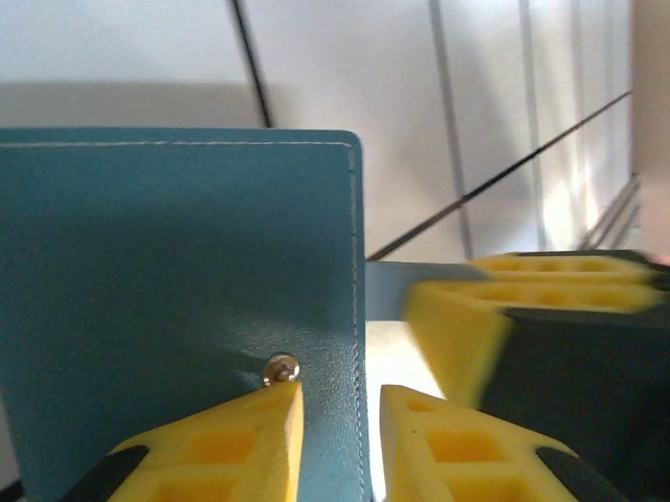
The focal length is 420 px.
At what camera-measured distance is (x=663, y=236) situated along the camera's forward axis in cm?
52.4

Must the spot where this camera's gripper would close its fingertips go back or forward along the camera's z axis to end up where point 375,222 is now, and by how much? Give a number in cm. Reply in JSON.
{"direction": "forward", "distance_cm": 5.9}

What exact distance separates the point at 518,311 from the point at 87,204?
3.75 inches

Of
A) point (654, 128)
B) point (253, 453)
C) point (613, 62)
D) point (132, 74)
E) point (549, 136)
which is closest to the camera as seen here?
point (253, 453)

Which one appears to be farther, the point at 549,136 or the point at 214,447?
the point at 549,136

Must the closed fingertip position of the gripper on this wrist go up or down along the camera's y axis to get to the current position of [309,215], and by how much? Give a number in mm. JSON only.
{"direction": "up", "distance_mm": 43}

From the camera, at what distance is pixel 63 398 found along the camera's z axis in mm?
74

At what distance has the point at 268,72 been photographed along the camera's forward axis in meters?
0.12

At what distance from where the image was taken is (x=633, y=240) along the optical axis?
52.0cm

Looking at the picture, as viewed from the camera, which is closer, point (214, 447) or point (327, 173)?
point (214, 447)

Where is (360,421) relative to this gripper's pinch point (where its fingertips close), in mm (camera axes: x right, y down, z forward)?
(6, 10, 14)

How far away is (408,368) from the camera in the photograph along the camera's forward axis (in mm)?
176

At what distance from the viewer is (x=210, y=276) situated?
83mm

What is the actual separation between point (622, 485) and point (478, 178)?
14.4 cm

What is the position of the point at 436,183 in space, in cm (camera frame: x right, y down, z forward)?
(4.5, -3.0, 18.0)

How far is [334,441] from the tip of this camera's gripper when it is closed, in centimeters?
1.7

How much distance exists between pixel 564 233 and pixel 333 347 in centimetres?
28.4

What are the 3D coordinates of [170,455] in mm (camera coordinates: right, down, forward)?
(-25, 31, 62)

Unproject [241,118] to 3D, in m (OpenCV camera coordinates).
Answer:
(-0.024, -0.036, 0.110)

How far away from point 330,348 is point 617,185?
0.46 metres

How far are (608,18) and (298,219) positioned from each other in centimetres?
42.4

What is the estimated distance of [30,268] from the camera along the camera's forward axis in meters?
0.07

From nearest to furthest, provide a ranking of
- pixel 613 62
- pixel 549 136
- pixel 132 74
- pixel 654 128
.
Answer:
pixel 132 74 → pixel 549 136 → pixel 613 62 → pixel 654 128

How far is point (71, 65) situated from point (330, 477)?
0.11m

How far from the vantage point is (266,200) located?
0.286 feet

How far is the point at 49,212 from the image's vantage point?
69 mm

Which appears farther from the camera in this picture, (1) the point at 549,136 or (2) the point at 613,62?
(2) the point at 613,62
